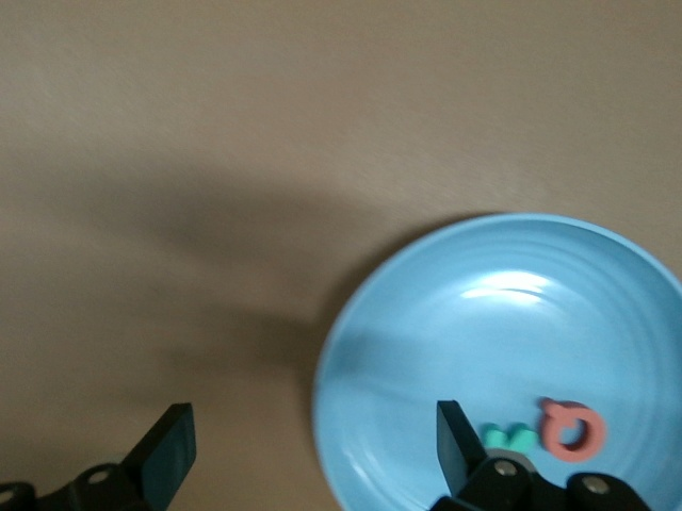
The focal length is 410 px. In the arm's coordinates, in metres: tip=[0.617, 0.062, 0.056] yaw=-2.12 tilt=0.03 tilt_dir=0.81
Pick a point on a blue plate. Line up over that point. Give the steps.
Blue plate: pixel (426, 318)
Spot straight below the gripper: (322, 373)
Offset right in the image ≈ 0.052 m
Offset up in the image ≈ 0.022 m
Image right, in the arm's axes = (cos(yaw), sin(yaw)) = (cos(-2.12), sin(-2.12)) = (-0.522, -0.853)
Image up, in the arm's axes = (-sin(yaw), cos(yaw)) = (0.853, -0.522)
Move = offset right * image right + offset up * image up = 0.052 * (-0.522, -0.853) + 0.022 * (0.853, -0.522) = (-0.008, -0.056) m
Goal = tip + move = (0.617, 0.062) + (-0.008, -0.056) = (0.609, 0.006) m
Distance to move = sqrt((-0.008)^2 + (-0.056)^2) = 0.057 m
Already lined up (within 0.02 m)? 0.057 >= 0.02, so no
